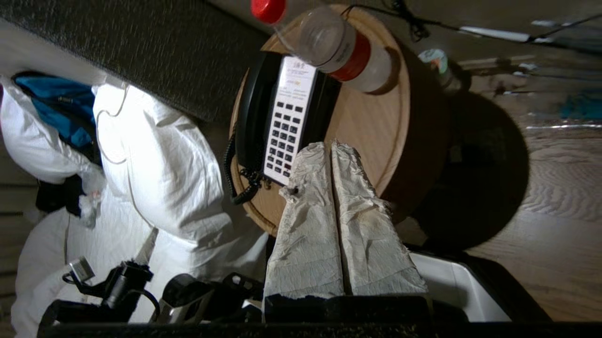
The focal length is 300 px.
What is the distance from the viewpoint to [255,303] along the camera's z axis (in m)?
0.708

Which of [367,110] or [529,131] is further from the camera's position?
[529,131]

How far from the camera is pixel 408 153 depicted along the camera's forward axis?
0.401 metres

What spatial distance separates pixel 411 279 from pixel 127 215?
1.253 m

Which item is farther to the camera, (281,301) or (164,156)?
(164,156)

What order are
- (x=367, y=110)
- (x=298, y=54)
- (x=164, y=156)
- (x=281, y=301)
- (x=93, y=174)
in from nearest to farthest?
(x=281, y=301)
(x=298, y=54)
(x=367, y=110)
(x=164, y=156)
(x=93, y=174)

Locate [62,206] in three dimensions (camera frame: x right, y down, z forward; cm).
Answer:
(-143.1, 21.8, 179.6)

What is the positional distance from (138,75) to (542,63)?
0.809 meters

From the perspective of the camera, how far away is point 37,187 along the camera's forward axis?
1950 millimetres

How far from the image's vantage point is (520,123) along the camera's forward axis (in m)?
0.783

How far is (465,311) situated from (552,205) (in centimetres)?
36.1

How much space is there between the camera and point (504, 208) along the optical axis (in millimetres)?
803

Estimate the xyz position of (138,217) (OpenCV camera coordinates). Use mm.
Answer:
(-566, 164, 1047)

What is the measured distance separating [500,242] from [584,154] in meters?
0.287

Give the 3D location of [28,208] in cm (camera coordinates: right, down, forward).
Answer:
(-176.1, 24.5, 193.6)

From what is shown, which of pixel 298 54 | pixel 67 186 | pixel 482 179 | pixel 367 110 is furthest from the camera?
pixel 67 186

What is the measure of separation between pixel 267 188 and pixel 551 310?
0.761 m

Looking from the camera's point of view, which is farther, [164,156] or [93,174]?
[93,174]

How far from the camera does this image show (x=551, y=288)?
2.402 feet

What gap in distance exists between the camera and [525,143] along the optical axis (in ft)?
2.537

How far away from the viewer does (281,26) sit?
0.300m

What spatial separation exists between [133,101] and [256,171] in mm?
437

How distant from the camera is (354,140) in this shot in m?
0.448
